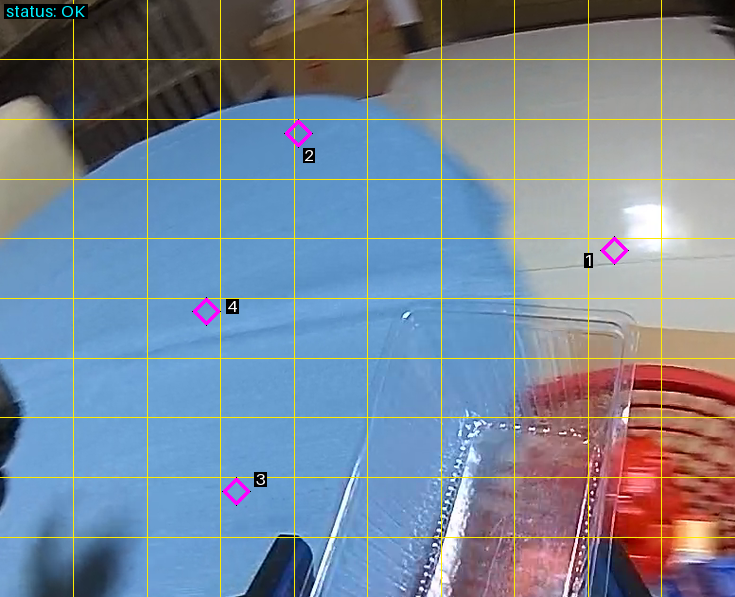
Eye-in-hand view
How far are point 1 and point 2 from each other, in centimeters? 83.6
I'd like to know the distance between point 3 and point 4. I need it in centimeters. 15.2
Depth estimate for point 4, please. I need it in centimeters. 37.6
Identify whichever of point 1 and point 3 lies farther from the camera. point 1
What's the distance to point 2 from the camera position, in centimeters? 54.5
